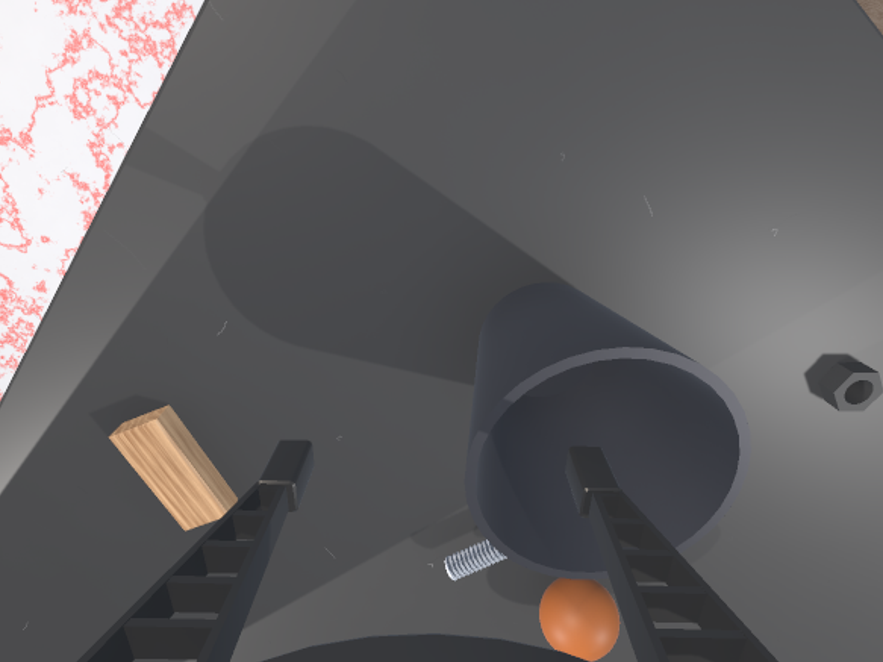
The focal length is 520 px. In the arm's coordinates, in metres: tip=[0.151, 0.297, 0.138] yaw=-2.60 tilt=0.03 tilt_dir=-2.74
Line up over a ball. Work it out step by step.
Ball: at (579, 618)
Spot straight below the gripper: (435, 322)
Offset right in the image ≈ 0.069 m
Offset up in the image ≈ -0.139 m
Image right, in the arm's axes = (cos(yaw), sin(yaw)) = (cos(-2.60), sin(-2.60)) = (-0.857, -0.516)
Image up, in the arm's axes = (-sin(yaw), cos(yaw)) = (0.516, -0.857)
Move = offset right × image right + offset up × image up = 0.069 × (-0.857, -0.516) + (-0.139) × (0.516, -0.857) = (-0.131, 0.084) m
Target = tip + move = (0.151, 0.297) + (-0.131, 0.084) = (0.020, 0.381) m
Length of the move = √((-0.131)² + 0.084²) = 0.156 m
Already lined up (within 0.02 m)? 0.156 ≥ 0.02, so no
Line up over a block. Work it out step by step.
Block: at (174, 467)
Spot straight below the gripper: (435, 322)
Offset right in the image ≈ -0.114 m
Offset up in the image ≈ -0.064 m
Image right, in the arm's axes = (cos(yaw), sin(yaw)) = (cos(-2.60), sin(-2.60)) = (-0.857, -0.516)
Image up, in the arm's axes = (-sin(yaw), cos(yaw)) = (0.516, -0.857)
Move = offset right × image right + offset up × image up = -0.114 × (-0.857, -0.516) + (-0.064) × (0.516, -0.857) = (0.065, 0.114) m
Target = tip + move = (0.151, 0.297) + (0.065, 0.114) = (0.216, 0.411) m
Length of the move = √(0.065² + 0.114²) = 0.131 m
Already lined up (within 0.02 m)? 0.131 ≥ 0.02, so no
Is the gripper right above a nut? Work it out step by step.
Nut: at (854, 393)
Spot straight below the gripper: (435, 322)
Offset right in the image ≈ 0.188 m
Offset up in the image ≈ -0.030 m
Image right, in the arm's axes = (cos(yaw), sin(yaw)) = (cos(-2.60), sin(-2.60)) = (-0.857, -0.516)
Image up, in the arm's axes = (-sin(yaw), cos(yaw)) = (0.516, -0.857)
Move = offset right × image right + offset up × image up = 0.188 × (-0.857, -0.516) + (-0.030) × (0.516, -0.857) = (-0.177, -0.071) m
Target = tip + move = (0.151, 0.297) + (-0.177, -0.071) = (-0.026, 0.226) m
Length of the move = √((-0.177)² + (-0.071)²) = 0.191 m
Lined up (within 0.02 m)? 0.191 ≥ 0.02, so no
